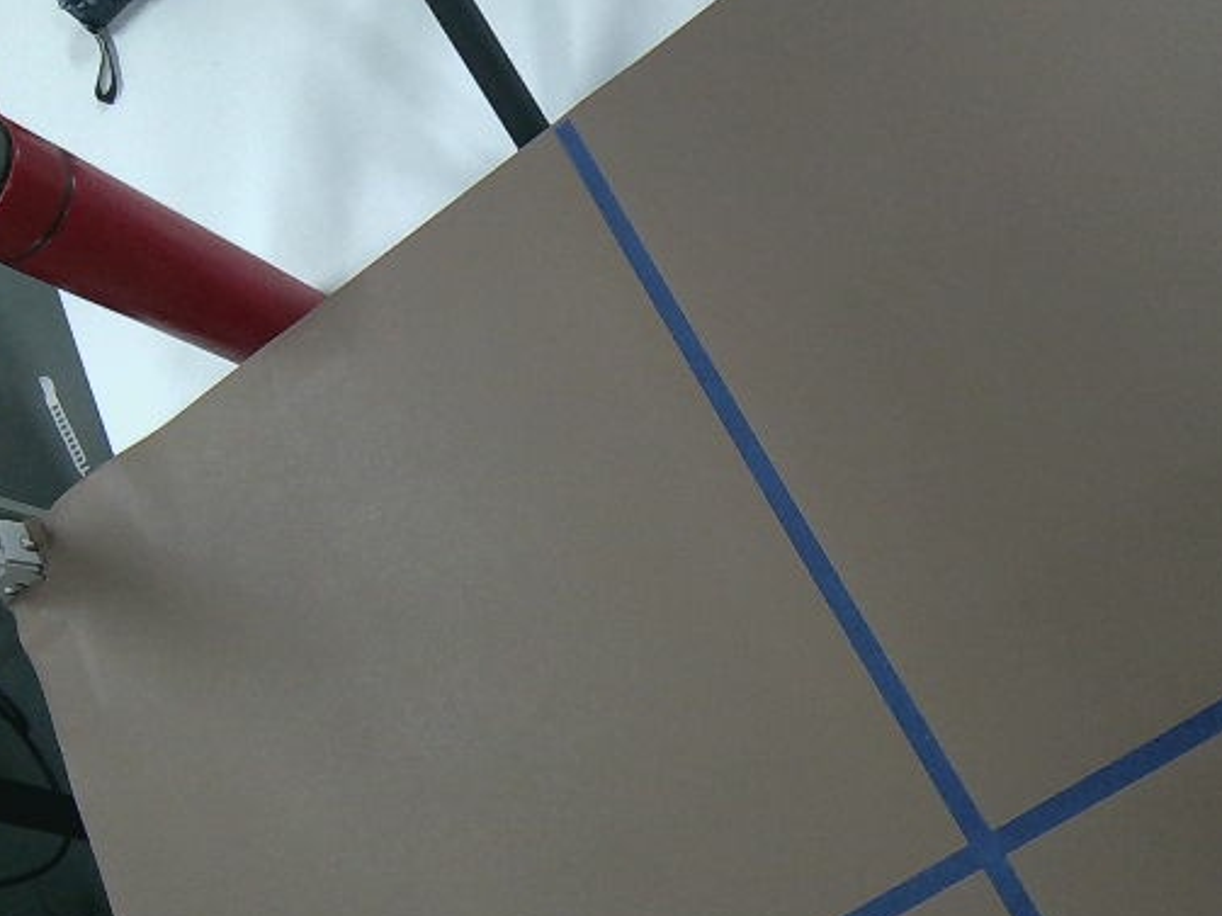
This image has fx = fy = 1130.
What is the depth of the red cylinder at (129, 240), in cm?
57.9
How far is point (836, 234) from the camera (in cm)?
50.7
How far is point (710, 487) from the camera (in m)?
0.504
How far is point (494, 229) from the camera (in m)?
0.569
